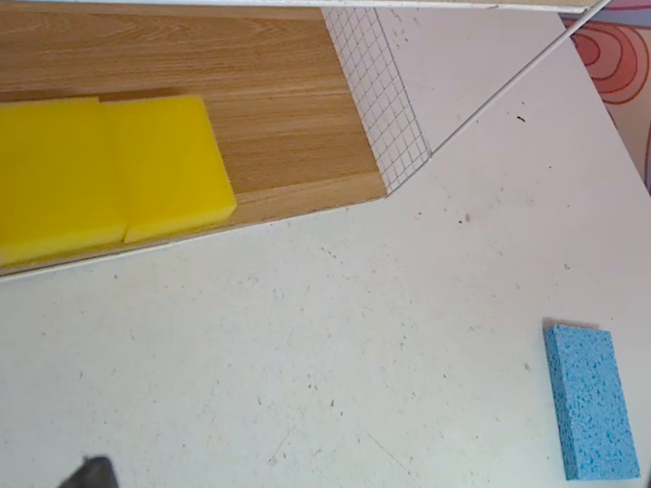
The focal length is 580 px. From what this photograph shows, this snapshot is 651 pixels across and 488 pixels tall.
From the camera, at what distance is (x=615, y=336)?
58.9 centimetres

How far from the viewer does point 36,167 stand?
0.360 metres

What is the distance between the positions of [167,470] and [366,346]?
0.524 feet

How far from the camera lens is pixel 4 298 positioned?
1.222 ft

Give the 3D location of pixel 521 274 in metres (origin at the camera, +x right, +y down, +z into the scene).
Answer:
(0.193, 0.025, 0.559)

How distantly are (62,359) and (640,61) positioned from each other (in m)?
0.752

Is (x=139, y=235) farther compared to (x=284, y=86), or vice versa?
(x=284, y=86)

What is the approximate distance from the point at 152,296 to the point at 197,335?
3.8 centimetres

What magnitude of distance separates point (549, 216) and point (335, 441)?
0.331 meters

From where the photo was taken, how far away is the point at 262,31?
0.503m

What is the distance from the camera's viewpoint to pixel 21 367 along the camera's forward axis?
36.5cm

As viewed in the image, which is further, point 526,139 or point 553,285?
point 526,139

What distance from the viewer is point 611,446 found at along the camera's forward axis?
0.516 m

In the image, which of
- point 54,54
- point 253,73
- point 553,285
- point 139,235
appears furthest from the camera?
point 553,285

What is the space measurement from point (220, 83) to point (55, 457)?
263 millimetres

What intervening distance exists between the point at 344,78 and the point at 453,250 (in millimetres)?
180

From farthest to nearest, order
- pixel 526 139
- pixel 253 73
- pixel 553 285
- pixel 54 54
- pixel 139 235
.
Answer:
pixel 526 139 > pixel 553 285 > pixel 253 73 > pixel 54 54 > pixel 139 235

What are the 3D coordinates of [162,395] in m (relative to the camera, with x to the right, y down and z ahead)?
(-0.099, 0.085, 0.392)

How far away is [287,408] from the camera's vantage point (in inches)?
16.66

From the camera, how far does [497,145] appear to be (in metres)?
0.610

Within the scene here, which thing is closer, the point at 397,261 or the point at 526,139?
the point at 397,261

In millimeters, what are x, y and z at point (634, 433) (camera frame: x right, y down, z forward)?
(296, 166, 555)

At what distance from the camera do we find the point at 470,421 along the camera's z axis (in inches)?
18.99
